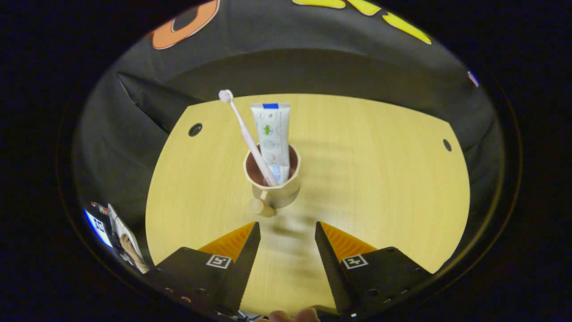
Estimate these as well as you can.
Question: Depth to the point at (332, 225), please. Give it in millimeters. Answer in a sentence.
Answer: Looking through the camera, the point at (332, 225) is about 229 millimeters away.

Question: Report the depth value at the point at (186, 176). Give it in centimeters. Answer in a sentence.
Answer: Along the camera's viewing axis, the point at (186, 176) is 30.5 centimeters out.

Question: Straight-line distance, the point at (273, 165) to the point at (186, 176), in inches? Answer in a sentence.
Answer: In the real scene, the point at (273, 165) and the point at (186, 176) are separated by 10.3 inches, point to point.

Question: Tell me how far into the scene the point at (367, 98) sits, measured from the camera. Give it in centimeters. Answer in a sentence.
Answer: In camera coordinates, the point at (367, 98) has a depth of 40.0 centimeters.

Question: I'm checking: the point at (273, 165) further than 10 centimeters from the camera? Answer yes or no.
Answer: yes

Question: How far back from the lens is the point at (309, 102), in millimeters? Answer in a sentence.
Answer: The distance between the lens and the point at (309, 102) is 397 millimeters.

